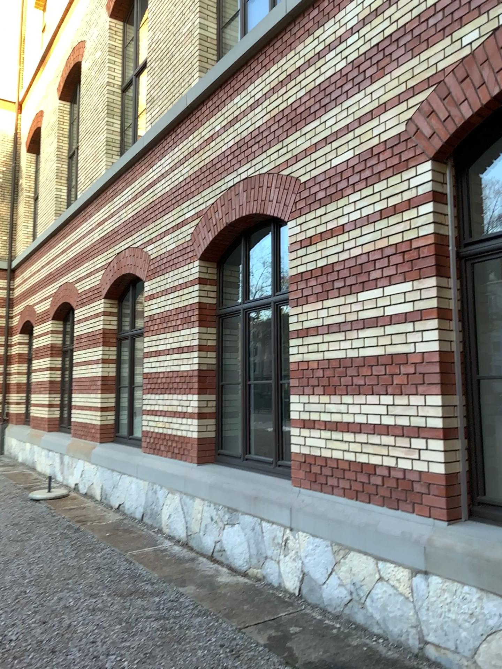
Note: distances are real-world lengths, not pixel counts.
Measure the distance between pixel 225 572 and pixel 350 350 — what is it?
2328 mm

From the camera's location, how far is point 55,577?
4.75m

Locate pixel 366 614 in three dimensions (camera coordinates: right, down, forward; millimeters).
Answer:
(796, 1968, 3799)

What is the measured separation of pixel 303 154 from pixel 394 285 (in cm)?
163

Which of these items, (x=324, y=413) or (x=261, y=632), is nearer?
(x=261, y=632)

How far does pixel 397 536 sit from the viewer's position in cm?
362

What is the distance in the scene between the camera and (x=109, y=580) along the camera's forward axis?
15.5ft

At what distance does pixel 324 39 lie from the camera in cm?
468

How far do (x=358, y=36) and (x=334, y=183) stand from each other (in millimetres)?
1144

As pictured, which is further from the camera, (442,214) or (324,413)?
(324,413)

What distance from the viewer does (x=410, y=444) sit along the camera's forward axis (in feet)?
12.2

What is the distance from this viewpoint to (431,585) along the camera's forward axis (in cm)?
336

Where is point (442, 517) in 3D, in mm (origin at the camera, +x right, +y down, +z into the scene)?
(1226, 1215, 3539)

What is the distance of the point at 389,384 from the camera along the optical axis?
388 cm

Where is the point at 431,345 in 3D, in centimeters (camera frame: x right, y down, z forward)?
(120, 12, 368)

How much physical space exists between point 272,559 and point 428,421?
1942 mm

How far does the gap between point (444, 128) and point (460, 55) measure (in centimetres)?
46

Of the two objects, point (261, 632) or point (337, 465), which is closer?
point (261, 632)

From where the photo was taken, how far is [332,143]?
453 cm

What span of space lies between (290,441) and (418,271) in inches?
73.9

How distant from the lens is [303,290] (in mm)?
4750
